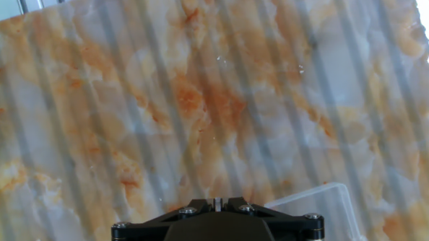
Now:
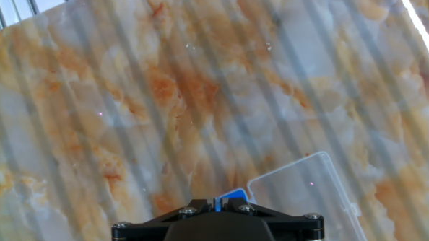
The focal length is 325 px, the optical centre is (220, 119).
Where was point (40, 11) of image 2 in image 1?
[66, 0]
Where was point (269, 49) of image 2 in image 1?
[301, 72]
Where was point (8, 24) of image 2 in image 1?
[30, 10]
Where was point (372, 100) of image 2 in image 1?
[395, 137]
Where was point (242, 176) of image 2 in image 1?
[258, 196]
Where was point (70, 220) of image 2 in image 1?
[83, 221]
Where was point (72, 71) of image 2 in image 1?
[96, 69]
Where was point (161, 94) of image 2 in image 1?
[186, 105]
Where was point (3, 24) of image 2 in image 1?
[25, 8]
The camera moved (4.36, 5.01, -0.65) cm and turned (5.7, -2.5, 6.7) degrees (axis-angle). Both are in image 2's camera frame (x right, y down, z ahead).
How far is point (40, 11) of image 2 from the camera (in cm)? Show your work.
In image 1: (66, 0)
Lens distortion: small
With the camera's turn undone = (66, 0) rotated by (-5.7, 2.5, -6.7) degrees = (77, 54)
Parallax in y = 54 - 11 = 43 px
Pixels from centre = 54 - 119 = -65 px
Depth = (focal length × move down - pixels from centre × move ahead) / parallax = (325 × 5.01 - (-65) × (-0.65)) / 43 = (1628.25 - 42.25) / 43 = 1586 / 43 = 36.9 cm
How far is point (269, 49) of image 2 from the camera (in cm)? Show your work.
In image 1: (301, 72)
Lens distortion: small
With the camera's turn undone = (301, 72) rotated by (-5.7, 2.5, -6.7) degrees = (311, 94)
Parallax in y = 94 - 49 = 45 px
Pixels from centre = 94 - 119 = -25 px
Depth = (focal length × move down - pixels from centre × move ahead) / parallax = (325 × 5.01 - (-25) × (-0.65)) / 45 = (1628.25 - 16.25) / 45 = 1612 / 45 = 35.8 cm
